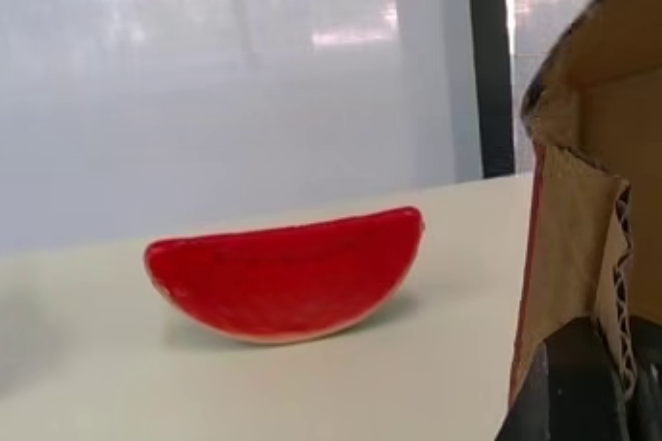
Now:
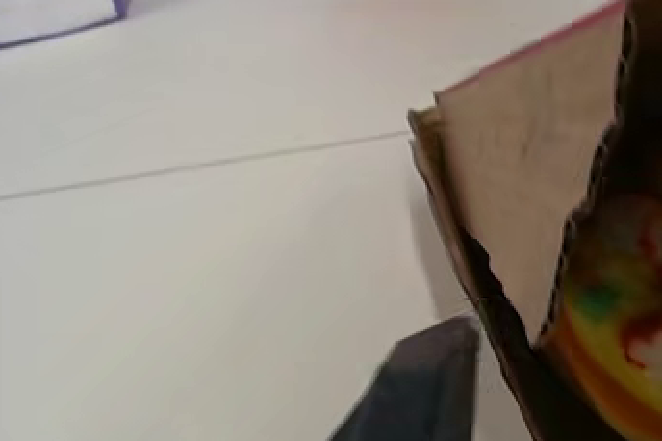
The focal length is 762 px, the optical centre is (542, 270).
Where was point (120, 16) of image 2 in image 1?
out of view
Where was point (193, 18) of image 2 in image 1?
[56, 406]
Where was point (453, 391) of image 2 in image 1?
on the gripper
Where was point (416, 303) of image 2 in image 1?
out of view
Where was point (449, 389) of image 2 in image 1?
on the gripper
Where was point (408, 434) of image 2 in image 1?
on the gripper
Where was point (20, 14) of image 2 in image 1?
out of view
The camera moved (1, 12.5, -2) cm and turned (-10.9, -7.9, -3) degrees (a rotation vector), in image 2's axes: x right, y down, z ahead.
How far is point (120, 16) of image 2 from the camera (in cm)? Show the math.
Match in image 1: out of view, so can't triangulate
Estimated depth ≈ 42.5 cm
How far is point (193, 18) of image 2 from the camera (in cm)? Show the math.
Match in image 1: (56, 406)
Lens distortion: too large to triangulate
Estimated depth ≈ 42.5 cm
